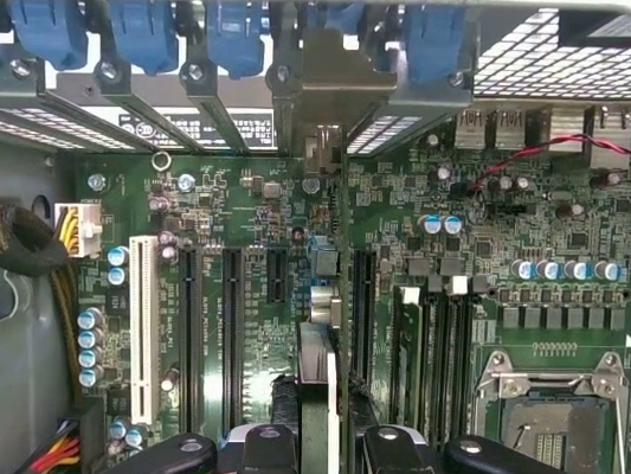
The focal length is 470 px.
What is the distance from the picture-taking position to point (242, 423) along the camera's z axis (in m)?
0.221

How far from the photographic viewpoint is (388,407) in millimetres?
225

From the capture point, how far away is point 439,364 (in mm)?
225

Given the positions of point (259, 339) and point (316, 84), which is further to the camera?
point (259, 339)

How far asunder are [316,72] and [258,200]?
114mm

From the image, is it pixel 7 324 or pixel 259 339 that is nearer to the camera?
pixel 7 324

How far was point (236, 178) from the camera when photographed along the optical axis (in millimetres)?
217

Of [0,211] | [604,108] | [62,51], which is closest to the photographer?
[62,51]

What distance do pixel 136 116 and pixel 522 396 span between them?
0.213 metres

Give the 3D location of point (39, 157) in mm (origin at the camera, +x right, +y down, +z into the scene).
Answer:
(-118, -34, 193)

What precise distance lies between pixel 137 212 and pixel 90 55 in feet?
0.388

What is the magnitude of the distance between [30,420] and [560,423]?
24.5 centimetres

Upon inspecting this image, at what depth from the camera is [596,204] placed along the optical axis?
229 mm

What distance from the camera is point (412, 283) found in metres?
0.224

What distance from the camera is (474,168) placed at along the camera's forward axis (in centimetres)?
22.3

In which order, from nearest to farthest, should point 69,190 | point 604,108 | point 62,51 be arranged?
point 62,51 → point 604,108 → point 69,190

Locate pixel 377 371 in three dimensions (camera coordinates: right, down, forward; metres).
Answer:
(0.029, 0.065, 0.224)

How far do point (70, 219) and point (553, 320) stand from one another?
22.1cm

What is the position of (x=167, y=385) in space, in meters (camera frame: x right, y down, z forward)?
(-0.068, 0.068, 0.209)

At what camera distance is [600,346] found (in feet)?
0.761

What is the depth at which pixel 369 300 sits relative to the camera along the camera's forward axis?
0.218m

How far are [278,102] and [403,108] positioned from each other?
0.031 meters

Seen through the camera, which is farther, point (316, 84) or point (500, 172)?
point (500, 172)
